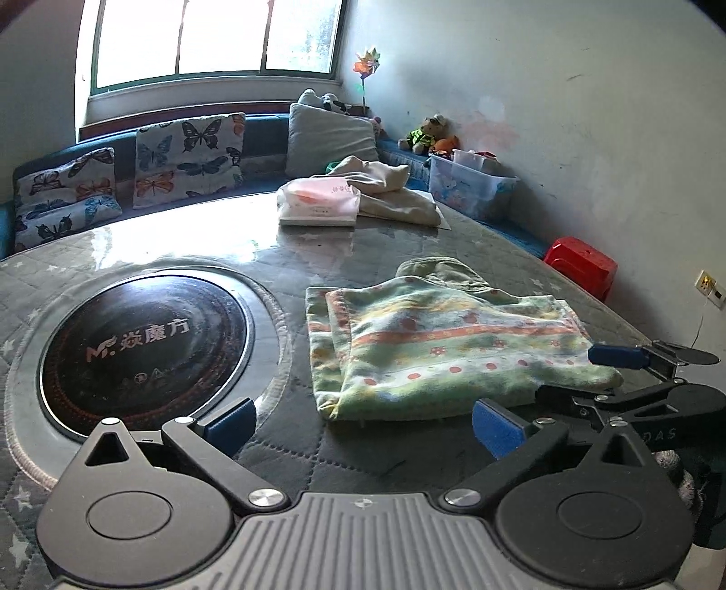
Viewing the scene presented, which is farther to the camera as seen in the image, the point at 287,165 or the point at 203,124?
the point at 287,165

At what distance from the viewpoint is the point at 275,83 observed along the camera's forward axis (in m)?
2.18

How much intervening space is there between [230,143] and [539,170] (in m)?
1.67

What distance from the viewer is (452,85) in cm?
168.9

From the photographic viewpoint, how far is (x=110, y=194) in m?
1.28

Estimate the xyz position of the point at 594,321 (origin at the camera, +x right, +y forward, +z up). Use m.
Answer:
(0.338, 0.417, -0.004)

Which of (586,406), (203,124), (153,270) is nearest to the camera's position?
(586,406)

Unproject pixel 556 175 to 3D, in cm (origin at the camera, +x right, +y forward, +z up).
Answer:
(97.0, 140.3, 72.5)

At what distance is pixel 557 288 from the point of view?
477mm

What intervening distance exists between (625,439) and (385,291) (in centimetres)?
28.9

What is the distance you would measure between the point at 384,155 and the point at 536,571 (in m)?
2.30

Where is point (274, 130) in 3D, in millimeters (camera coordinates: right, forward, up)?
(-555, 1767, 1145)

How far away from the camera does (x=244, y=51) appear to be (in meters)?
1.98

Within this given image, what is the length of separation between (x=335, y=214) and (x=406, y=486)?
41.2 cm

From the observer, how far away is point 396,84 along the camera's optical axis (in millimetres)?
2032

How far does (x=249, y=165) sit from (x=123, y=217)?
0.79 metres

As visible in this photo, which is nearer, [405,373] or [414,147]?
[405,373]

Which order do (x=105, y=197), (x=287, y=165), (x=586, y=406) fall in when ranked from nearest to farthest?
(x=586, y=406), (x=105, y=197), (x=287, y=165)

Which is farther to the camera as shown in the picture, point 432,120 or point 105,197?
point 432,120

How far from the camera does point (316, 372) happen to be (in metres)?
0.27

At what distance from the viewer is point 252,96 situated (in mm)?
2119

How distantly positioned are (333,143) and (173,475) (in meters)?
2.12

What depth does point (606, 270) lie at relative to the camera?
3.647ft
